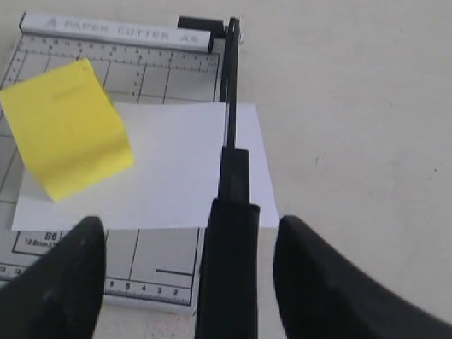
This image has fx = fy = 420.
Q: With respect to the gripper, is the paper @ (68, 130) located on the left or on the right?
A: left
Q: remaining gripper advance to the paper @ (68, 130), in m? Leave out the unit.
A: 0.135
